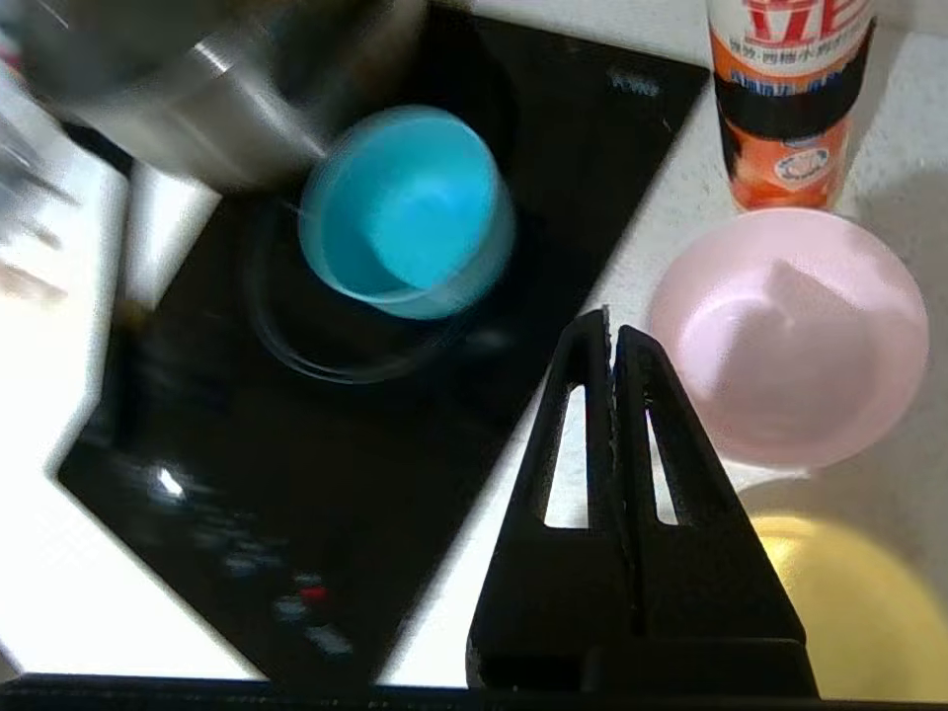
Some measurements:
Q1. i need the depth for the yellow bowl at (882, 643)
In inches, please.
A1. 10.6

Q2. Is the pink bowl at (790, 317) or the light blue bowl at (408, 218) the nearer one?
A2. pink bowl

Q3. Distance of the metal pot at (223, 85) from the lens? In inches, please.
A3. 13.1

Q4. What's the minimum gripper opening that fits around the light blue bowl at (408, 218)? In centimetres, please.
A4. 12.4

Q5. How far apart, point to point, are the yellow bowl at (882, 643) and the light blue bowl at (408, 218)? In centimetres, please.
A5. 33.4

